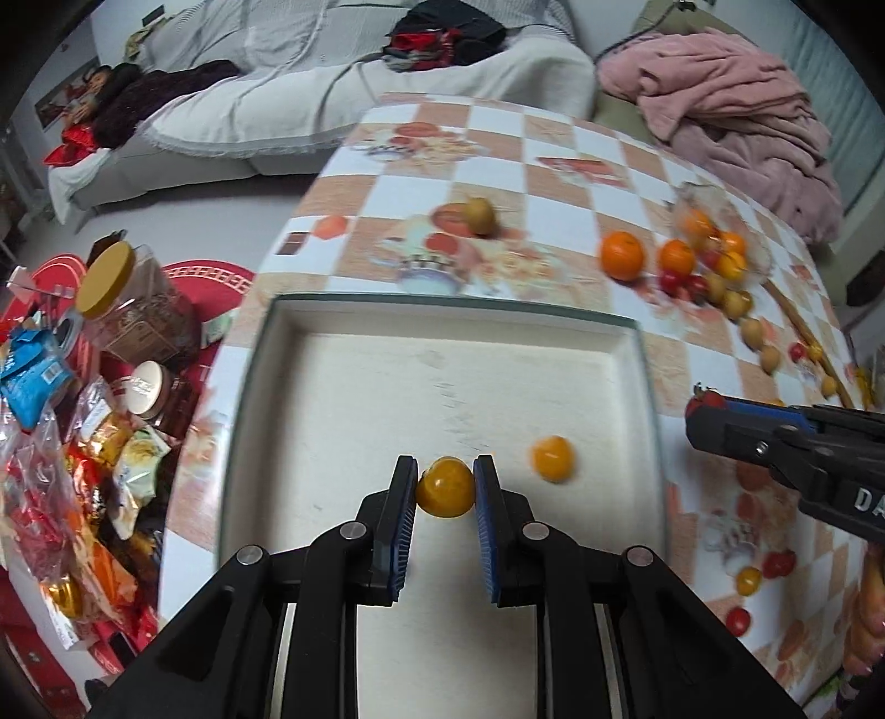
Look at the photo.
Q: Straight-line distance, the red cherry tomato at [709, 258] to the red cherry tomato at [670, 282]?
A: About 80mm
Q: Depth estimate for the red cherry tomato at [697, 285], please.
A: About 222mm
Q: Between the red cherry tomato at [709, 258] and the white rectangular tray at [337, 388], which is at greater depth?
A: The red cherry tomato
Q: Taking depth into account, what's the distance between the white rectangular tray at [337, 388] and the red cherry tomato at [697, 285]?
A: About 287mm
